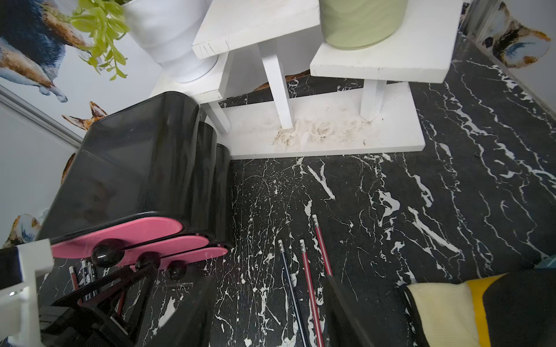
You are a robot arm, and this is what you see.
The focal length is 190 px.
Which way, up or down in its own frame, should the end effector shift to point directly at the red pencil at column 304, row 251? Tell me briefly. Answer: It's down in the gripper's frame.
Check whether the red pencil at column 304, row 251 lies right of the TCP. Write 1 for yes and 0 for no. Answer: 1
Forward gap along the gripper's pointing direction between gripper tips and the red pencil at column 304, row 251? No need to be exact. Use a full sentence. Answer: Along the gripper's pointing direction, the red pencil at column 304, row 251 lies ahead of the fingertips by 16 centimeters.
